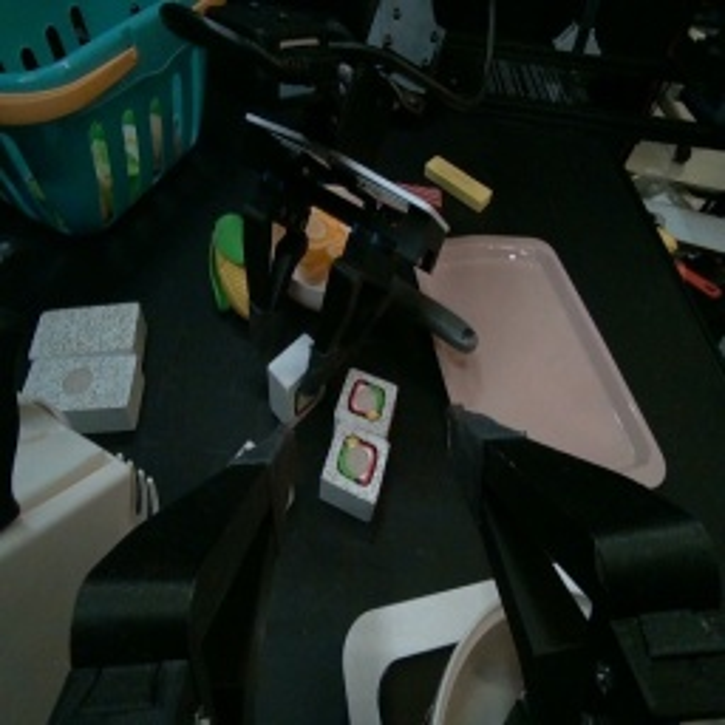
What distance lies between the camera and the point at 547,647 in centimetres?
10.1

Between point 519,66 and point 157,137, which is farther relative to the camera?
point 519,66

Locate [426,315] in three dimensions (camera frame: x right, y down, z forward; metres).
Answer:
(0.045, -0.028, 0.324)

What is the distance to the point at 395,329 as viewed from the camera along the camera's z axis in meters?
0.36

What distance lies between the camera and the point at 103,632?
0.224ft

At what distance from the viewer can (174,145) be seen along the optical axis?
42.8 centimetres

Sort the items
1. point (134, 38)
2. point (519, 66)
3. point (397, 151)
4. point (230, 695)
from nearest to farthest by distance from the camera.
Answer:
point (230, 695) < point (134, 38) < point (397, 151) < point (519, 66)

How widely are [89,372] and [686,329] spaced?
0.49 m

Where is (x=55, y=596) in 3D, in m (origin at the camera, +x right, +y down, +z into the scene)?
(-0.104, 0.058, 0.148)

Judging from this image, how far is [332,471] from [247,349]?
11.6 cm

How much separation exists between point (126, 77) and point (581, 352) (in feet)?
1.29

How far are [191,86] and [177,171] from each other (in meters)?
0.07

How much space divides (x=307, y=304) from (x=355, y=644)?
0.20 m

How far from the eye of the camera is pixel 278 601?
249mm

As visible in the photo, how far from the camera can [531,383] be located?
1.144ft

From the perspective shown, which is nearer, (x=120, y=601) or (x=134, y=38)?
(x=120, y=601)

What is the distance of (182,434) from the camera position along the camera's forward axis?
0.30 m

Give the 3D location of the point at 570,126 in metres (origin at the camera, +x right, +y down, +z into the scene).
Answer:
(0.270, -0.237, 0.577)

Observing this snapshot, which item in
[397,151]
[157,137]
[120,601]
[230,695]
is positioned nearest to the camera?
[120,601]

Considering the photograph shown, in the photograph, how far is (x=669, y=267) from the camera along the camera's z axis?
0.45 meters

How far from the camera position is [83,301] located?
350mm

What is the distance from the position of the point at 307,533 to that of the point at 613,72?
2.358 feet
